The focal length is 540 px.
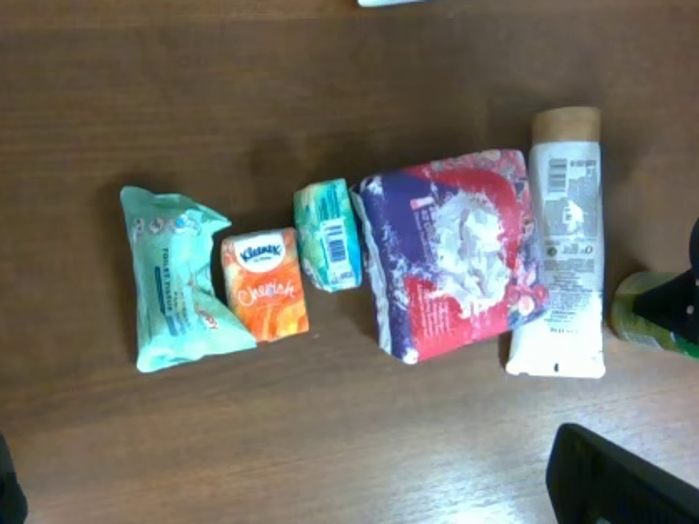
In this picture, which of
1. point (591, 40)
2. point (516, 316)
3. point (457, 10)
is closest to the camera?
point (516, 316)

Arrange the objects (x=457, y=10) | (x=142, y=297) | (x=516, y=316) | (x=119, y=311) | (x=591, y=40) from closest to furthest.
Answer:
1. (x=142, y=297)
2. (x=119, y=311)
3. (x=516, y=316)
4. (x=457, y=10)
5. (x=591, y=40)

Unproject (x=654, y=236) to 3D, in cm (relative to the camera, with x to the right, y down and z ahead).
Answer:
(27.0, -2.3, 51.6)

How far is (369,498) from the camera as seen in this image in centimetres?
43.4

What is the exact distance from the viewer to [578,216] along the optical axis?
17.17 inches

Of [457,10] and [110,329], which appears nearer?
[110,329]

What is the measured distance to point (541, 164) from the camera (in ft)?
1.450

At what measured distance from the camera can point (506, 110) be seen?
0.466 metres

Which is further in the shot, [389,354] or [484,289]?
[389,354]

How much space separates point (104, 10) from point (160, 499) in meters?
0.354

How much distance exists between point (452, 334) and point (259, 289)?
139mm

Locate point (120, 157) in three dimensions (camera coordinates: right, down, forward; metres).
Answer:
(-0.162, -0.074, 0.368)

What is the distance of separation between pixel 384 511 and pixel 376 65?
35.4 cm

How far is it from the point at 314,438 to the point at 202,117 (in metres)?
0.256

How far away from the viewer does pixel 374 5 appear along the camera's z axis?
42.4cm

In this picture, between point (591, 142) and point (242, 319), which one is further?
point (591, 142)

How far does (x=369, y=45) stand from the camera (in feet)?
1.400

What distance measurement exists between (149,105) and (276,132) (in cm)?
9.4

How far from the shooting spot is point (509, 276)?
1.318 ft

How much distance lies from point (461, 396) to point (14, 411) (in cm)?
34.0

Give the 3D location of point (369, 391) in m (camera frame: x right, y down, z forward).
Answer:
(0.014, 0.102, 0.432)

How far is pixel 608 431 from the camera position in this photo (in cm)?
50.6

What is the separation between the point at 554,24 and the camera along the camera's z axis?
0.479 metres
